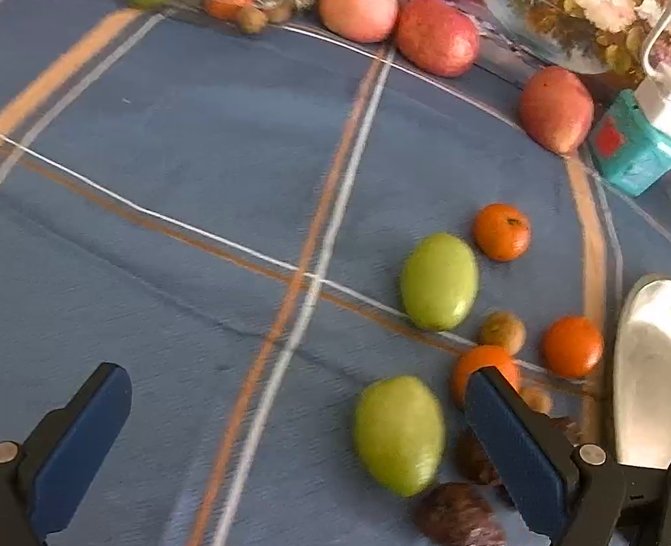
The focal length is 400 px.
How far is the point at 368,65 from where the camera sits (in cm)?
30.7

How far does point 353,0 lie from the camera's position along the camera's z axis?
28.9 cm

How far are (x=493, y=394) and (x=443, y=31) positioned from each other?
31.5cm

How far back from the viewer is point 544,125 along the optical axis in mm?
311

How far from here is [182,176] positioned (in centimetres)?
21.2

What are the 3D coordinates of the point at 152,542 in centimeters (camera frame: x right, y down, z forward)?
(-7.3, 11.6, 13.0)

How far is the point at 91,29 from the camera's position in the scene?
249mm

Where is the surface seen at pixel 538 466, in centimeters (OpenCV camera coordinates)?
(4.4, 4.1, 7.1)

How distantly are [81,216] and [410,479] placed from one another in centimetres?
20.6

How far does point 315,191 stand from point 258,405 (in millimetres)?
125

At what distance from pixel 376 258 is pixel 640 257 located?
28.2cm

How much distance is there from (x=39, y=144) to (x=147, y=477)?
0.205m

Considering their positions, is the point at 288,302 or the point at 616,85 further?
the point at 616,85

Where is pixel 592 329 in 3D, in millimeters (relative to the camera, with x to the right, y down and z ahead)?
(160, 37, 211)

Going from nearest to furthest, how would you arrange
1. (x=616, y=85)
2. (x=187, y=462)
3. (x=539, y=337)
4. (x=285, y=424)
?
(x=187, y=462), (x=285, y=424), (x=539, y=337), (x=616, y=85)

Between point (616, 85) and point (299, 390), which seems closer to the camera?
point (299, 390)

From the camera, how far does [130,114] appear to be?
221mm

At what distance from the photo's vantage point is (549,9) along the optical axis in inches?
11.99

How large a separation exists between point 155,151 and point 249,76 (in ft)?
0.322

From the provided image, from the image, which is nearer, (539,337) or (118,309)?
(118,309)

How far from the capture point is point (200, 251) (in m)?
0.196

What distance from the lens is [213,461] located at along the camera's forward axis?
6.11 inches

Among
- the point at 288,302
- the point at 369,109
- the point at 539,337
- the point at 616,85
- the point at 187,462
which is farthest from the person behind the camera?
the point at 616,85
